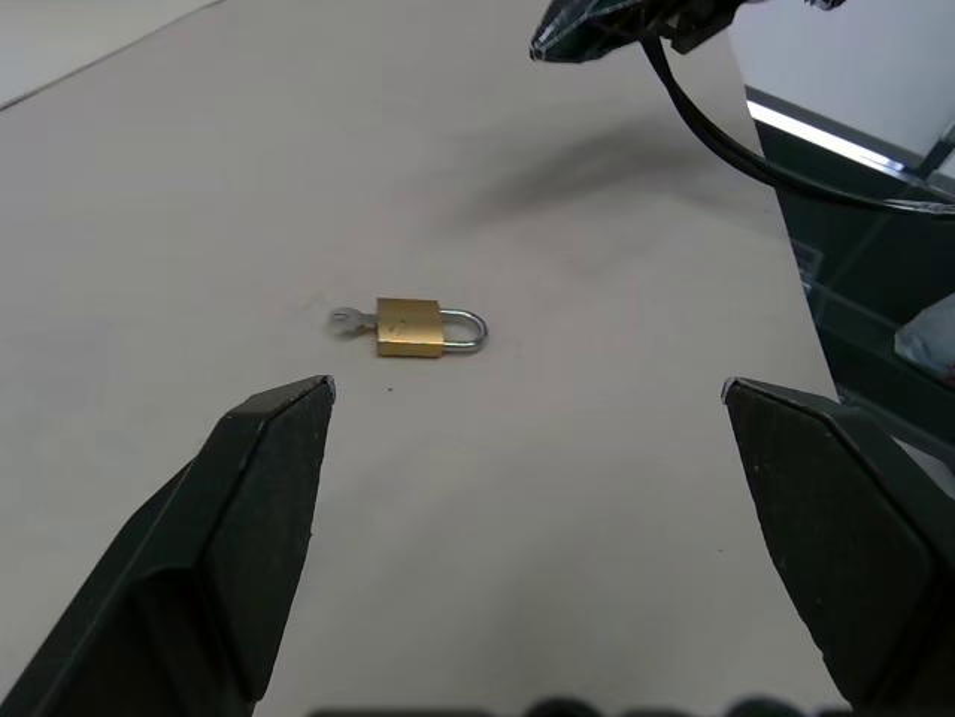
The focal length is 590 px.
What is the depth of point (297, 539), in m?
0.08
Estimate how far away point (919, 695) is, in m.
0.06
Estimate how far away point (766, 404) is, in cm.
9.0
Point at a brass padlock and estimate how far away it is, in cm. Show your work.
Position in the image: (409, 324)
Opposite edges: (331, 325), (486, 330)
Apparent span = √((486 − 331)² + (330 − 325)²) = 155 px
Real span ≈ 6.3 cm
Distance from the camera = focal length × real span / apparent span = 590 × 6.3 / 155 = 24.0 cm
